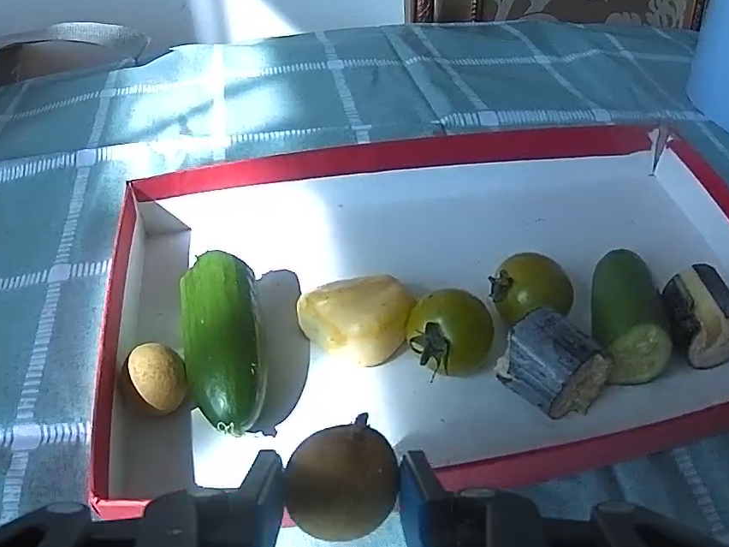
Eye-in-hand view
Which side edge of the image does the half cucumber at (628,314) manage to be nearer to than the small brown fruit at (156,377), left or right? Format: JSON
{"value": "right"}

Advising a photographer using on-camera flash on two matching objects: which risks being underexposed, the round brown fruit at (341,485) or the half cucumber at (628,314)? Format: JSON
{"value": "the half cucumber"}

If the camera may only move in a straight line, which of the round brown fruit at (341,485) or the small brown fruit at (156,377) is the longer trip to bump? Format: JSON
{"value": "the small brown fruit"}

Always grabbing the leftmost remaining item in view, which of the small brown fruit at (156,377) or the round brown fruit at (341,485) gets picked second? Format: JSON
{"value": "the round brown fruit"}

